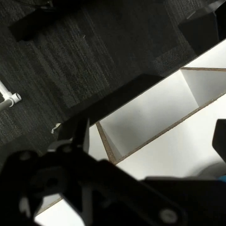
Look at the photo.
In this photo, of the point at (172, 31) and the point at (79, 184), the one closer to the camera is the point at (79, 184).
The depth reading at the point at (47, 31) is 43.3 inches.
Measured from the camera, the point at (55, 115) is 47.6 inches away.
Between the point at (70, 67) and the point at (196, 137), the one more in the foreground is the point at (196, 137).
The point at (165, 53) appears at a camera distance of 48.4 inches.
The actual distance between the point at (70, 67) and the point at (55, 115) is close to 10.4 inches.
